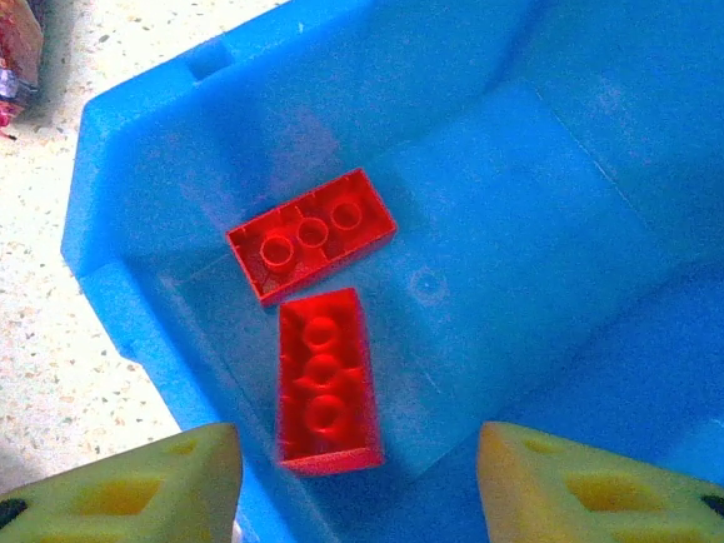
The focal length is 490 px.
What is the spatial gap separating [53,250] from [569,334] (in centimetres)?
23.6

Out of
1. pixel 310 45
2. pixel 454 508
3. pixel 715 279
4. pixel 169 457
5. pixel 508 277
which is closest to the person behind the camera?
pixel 169 457

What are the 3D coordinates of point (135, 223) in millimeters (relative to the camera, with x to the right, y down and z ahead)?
(-70, -15, 150)

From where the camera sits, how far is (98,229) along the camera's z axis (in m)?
0.140

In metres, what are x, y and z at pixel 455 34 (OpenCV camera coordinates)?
(0.034, -0.085, 0.175)

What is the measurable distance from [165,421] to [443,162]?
17.3 cm

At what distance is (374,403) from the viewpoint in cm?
19.5

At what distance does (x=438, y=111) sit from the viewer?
0.749 ft

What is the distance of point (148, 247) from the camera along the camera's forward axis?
168 mm

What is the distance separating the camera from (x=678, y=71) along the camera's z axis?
0.615 feet

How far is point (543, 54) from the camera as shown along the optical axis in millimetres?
233

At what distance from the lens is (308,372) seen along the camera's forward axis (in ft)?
0.568

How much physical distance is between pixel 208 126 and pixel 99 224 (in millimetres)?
43

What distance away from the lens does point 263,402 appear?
20.5 cm

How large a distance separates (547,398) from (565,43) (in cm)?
15.8

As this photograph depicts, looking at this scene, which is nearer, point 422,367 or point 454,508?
point 454,508

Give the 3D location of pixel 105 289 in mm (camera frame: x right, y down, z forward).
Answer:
(-84, 6, 158)

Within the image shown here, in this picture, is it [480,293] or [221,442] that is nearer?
[221,442]

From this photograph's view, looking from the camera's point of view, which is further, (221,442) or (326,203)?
(326,203)

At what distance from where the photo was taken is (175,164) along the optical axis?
138 mm

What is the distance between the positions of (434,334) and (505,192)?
0.080 meters

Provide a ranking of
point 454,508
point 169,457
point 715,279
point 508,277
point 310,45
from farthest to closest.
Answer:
point 508,277 → point 715,279 → point 454,508 → point 310,45 → point 169,457

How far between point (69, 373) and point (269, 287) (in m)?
0.093
